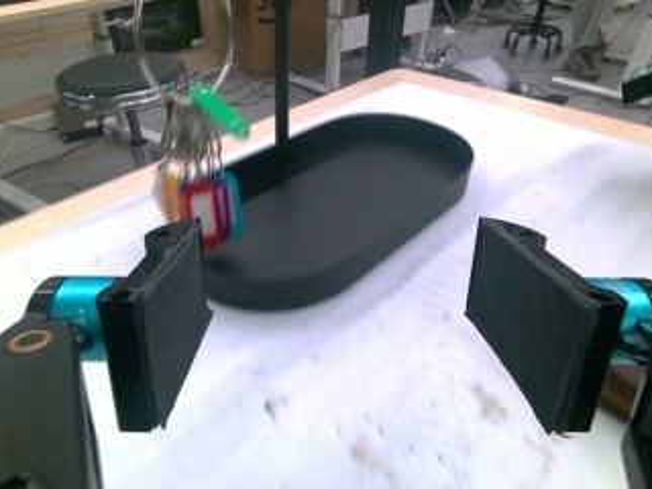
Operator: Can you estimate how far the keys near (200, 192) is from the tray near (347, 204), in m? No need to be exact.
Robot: Roughly 0.14m.
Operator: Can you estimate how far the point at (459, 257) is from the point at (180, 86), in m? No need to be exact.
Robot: Roughly 0.94m.
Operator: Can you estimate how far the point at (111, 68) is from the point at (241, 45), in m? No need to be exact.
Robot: Roughly 1.65m.
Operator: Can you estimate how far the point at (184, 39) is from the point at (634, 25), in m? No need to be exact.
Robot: Roughly 2.73m.
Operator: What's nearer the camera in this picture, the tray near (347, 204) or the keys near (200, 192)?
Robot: The keys is the nearer one.
